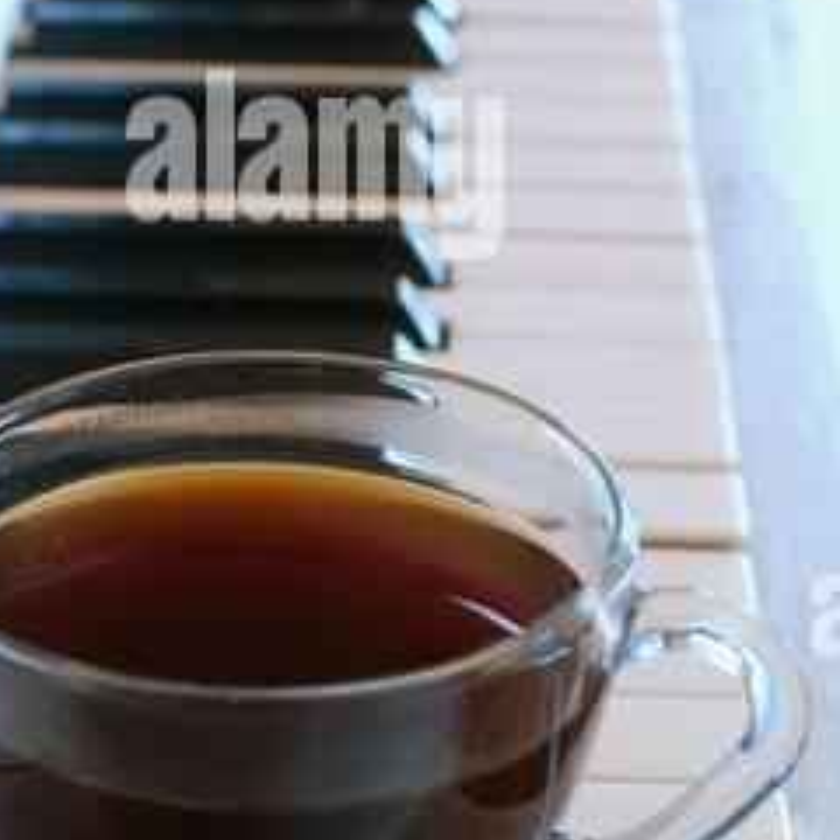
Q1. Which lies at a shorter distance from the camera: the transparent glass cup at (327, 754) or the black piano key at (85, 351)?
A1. The transparent glass cup.

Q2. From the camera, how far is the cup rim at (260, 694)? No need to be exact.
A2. Approx. 45 centimetres.

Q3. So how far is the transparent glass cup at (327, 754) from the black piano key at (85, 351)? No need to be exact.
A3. Approx. 21 centimetres.

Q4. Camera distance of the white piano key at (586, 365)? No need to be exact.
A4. Approx. 68 centimetres.

